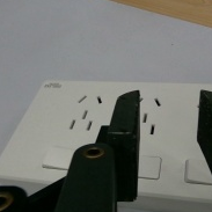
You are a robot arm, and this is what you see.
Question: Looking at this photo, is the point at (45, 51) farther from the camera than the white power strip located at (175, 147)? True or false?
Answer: true

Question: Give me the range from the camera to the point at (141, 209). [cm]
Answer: Estimated at 15.1 cm.

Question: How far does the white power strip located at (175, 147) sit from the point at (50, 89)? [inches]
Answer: Roughly 4.5 in in a straight line.

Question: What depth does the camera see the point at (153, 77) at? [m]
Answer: The camera is 0.228 m from the point at (153, 77).

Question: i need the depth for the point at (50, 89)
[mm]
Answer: Depth: 212 mm.

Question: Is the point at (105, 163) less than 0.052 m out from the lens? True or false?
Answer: false

